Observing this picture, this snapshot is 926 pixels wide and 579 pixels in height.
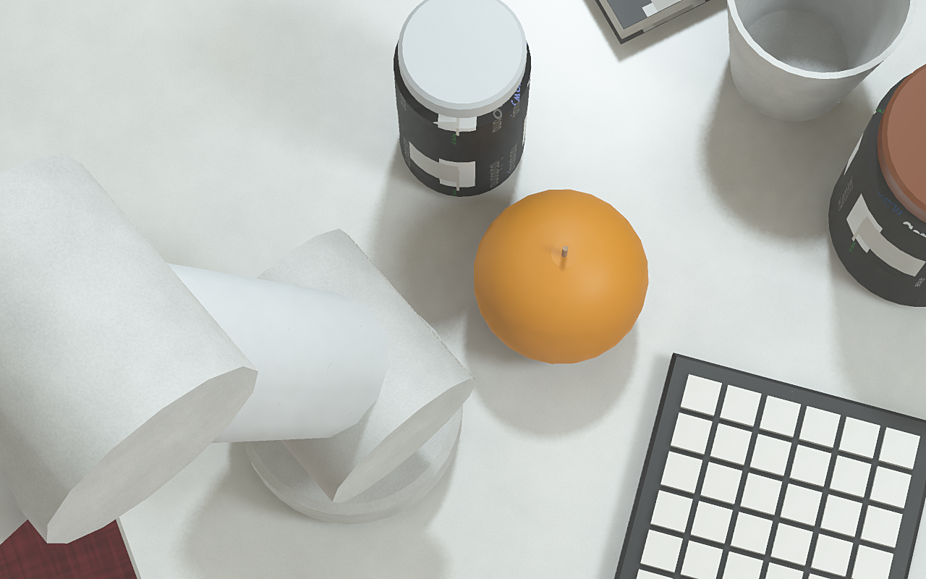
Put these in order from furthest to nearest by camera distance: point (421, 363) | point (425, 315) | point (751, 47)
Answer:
1. point (425, 315)
2. point (751, 47)
3. point (421, 363)

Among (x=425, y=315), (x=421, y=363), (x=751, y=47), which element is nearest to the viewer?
(x=421, y=363)

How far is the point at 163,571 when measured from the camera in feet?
3.353

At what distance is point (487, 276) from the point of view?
0.999 metres

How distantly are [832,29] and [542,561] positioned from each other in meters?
0.302

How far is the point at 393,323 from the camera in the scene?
2.994 ft

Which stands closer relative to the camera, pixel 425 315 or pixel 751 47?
pixel 751 47

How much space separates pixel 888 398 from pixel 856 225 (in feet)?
0.302

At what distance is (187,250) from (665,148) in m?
0.238

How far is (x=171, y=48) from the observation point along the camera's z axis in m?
1.089

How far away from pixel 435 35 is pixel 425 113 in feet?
0.116

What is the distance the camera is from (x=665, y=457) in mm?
1022

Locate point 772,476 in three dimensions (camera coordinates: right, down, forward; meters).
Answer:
(0.144, 0.087, 1.020)

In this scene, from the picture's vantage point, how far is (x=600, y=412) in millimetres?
1042

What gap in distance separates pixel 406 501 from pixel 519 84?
198mm

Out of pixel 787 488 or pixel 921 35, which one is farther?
pixel 921 35

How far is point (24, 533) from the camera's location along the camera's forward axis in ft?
5.796

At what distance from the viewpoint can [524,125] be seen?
3.376ft

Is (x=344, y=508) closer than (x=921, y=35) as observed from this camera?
Yes

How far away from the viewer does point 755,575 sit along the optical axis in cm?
100.5

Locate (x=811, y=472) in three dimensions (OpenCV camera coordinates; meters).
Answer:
(0.162, 0.085, 1.017)

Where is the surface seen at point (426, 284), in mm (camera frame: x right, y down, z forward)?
(-18, -3, 1058)

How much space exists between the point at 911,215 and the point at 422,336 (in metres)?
0.220
